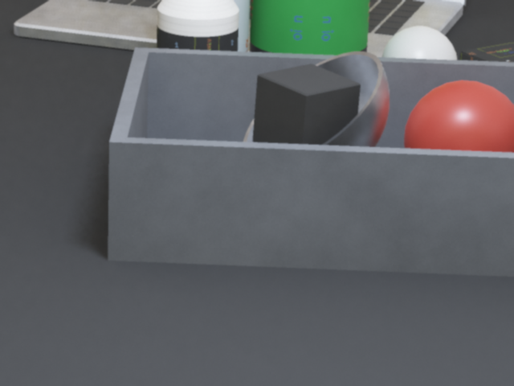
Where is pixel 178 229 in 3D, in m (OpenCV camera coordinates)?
(-0.047, 0.022, 1.309)

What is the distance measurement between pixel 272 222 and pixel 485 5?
65.4cm

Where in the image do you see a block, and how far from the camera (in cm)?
[303, 105], 132.4 cm

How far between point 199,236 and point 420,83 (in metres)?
0.24

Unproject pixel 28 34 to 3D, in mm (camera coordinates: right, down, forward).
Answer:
(-183, -126, 1757)

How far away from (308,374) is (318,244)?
0.15 m

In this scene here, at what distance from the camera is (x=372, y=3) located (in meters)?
1.85

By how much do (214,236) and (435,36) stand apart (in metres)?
0.37

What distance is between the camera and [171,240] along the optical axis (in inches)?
51.65

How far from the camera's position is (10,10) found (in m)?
1.84

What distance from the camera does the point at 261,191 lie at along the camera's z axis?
4.265 feet

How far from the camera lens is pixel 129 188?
1.30 metres

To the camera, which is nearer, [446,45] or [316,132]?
[316,132]

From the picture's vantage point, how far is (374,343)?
121.4cm

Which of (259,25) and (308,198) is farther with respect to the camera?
(259,25)

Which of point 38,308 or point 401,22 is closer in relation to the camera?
point 38,308

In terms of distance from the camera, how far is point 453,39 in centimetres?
180.2

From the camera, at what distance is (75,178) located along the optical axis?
1453 millimetres
